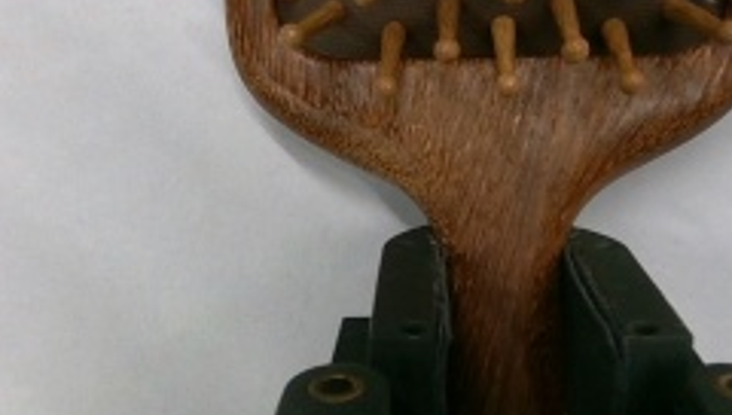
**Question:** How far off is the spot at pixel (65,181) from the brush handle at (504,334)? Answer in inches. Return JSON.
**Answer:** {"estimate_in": 3.1}

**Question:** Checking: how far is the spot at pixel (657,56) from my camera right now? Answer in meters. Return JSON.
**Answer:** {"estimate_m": 0.084}

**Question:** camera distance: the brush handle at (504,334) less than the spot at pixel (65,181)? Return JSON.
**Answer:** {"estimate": true}

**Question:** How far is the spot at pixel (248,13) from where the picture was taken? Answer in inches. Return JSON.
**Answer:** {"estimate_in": 3.6}

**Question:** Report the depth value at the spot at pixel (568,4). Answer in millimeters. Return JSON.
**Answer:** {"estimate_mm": 82}

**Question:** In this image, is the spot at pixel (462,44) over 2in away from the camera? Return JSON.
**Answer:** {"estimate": true}

